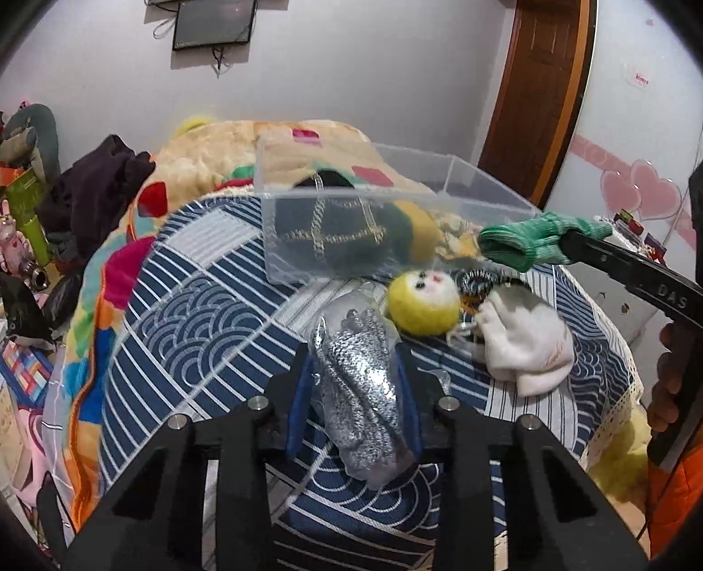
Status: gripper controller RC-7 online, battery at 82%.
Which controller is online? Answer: RC-7
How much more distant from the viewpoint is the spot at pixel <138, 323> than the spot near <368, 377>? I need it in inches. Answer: 1.7
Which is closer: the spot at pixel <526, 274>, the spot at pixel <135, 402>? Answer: spot at pixel <135, 402>
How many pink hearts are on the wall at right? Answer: Two
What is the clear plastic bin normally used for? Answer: It is used for storing and holding things.
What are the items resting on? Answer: They are on a surface covered with a navy and white patterned cloth.
